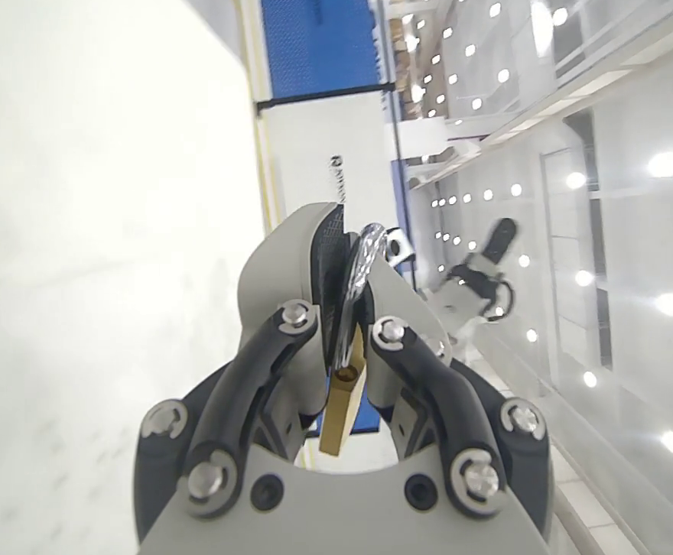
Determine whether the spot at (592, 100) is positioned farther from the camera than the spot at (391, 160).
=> Yep.
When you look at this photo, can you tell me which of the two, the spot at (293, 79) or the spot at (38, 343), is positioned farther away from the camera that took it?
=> The spot at (293, 79).
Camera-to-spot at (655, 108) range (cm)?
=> 430cm.
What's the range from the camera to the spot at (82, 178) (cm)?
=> 22cm.
